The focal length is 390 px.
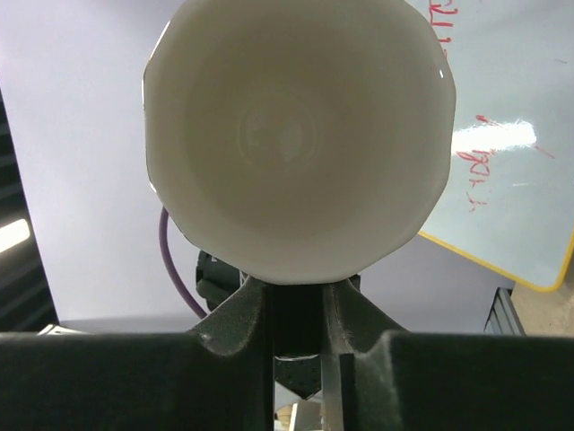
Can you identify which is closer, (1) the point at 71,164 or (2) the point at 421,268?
(2) the point at 421,268

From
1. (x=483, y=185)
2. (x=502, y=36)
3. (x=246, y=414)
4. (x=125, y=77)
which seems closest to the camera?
(x=246, y=414)

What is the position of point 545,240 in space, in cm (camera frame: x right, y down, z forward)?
(28.1, 2.7, 40.7)

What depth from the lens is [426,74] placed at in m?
0.097

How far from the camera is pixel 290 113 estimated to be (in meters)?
0.114

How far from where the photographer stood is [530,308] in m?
0.508

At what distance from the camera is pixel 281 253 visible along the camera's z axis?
0.103 metres

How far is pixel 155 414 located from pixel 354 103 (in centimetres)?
9.6

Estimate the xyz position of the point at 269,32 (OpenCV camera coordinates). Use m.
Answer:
(-0.004, -0.048, 0.103)

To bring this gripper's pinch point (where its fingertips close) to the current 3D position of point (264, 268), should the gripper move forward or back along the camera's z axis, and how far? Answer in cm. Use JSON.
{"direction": "back", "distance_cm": 4.9}

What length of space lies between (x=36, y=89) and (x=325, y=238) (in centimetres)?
77.2

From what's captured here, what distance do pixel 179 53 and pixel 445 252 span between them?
1.981 feet

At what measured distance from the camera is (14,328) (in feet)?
7.457

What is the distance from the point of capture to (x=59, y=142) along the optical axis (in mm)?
727

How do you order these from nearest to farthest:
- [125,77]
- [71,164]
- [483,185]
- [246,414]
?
[246,414] < [483,185] < [125,77] < [71,164]

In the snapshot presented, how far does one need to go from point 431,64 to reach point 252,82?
0.048m

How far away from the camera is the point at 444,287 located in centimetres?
64.9

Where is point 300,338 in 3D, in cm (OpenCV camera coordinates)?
(0.4, 3.7, 11.8)

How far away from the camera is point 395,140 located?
4.13 inches

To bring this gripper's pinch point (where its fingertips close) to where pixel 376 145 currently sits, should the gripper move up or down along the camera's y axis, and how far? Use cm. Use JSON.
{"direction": "up", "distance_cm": 3.7}

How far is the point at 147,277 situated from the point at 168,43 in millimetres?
779

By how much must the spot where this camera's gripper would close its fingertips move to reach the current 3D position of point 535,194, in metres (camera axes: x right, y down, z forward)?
(0.261, -0.040, 0.252)

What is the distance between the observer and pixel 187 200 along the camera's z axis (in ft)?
0.332

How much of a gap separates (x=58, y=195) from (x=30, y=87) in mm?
201

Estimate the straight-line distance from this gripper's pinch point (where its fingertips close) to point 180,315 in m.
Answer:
0.750

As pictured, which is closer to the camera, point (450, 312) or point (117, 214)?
point (450, 312)

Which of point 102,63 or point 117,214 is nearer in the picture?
point 102,63
